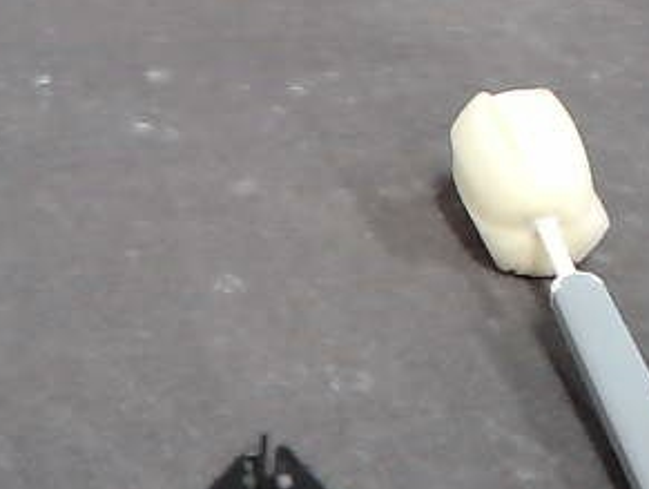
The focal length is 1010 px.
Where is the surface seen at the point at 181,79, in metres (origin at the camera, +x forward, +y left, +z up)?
(0.583, 0.082, 0.095)

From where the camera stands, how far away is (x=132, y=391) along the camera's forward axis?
1.093 feet

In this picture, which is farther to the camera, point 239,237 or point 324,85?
point 324,85

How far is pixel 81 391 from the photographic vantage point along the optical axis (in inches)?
13.03

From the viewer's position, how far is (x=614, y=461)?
323mm

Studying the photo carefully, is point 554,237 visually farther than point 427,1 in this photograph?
No

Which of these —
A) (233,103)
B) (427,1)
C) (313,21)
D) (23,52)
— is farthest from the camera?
(427,1)

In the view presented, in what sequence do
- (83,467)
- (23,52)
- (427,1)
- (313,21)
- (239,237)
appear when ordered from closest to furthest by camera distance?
1. (83,467)
2. (239,237)
3. (23,52)
4. (313,21)
5. (427,1)

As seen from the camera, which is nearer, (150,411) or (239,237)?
(150,411)

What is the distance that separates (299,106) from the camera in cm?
55.9

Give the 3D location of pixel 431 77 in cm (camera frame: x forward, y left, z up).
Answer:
(60.8, -6.3, 9.9)

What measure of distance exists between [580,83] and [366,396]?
13.45 inches

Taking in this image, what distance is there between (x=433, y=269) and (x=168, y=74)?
24.0cm

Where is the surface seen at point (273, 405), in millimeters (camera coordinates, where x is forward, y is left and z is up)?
(333, 17, -53)

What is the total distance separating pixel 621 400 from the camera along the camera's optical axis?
12.55 inches

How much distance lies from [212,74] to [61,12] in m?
0.143

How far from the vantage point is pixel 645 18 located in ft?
2.381

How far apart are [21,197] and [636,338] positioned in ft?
0.870

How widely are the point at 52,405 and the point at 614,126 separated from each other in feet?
1.189

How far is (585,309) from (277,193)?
16.7 cm

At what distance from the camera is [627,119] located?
0.574m

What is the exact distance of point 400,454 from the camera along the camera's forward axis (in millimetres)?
316

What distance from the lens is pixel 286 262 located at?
0.415m
